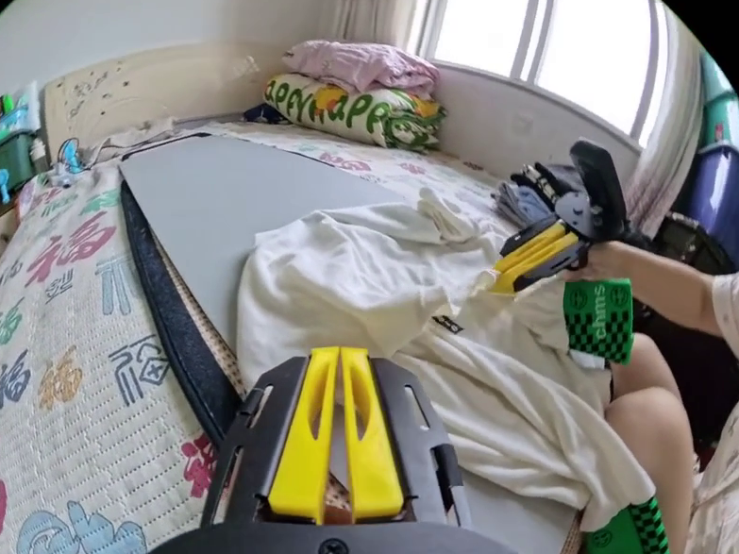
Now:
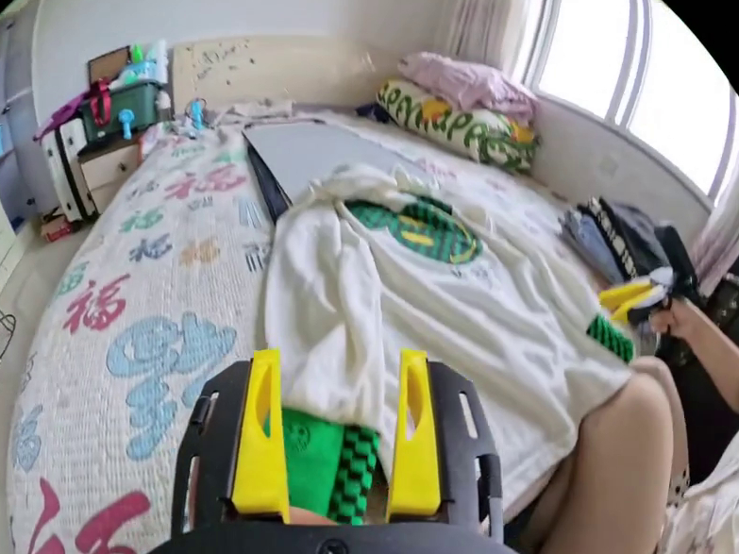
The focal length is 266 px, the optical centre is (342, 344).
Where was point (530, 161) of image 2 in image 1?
[437, 135]
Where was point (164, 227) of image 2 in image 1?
[22, 339]
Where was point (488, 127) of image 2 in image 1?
[390, 107]
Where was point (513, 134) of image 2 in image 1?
[417, 109]
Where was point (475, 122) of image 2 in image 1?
[375, 104]
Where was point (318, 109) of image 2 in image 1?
[202, 122]
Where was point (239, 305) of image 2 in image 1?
[126, 478]
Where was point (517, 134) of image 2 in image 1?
[421, 108]
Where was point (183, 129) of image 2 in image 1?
[57, 178]
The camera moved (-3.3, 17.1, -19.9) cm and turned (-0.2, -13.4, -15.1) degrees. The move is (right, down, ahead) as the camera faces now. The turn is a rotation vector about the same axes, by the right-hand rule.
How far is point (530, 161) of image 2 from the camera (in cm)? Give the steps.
Same point in image 1: (437, 135)
Lens distortion: too large to triangulate
Depth ≈ 185.7 cm
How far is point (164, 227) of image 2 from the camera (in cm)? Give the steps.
Same point in image 1: (22, 339)
Lens distortion: too large to triangulate
Depth ≈ 65.2 cm
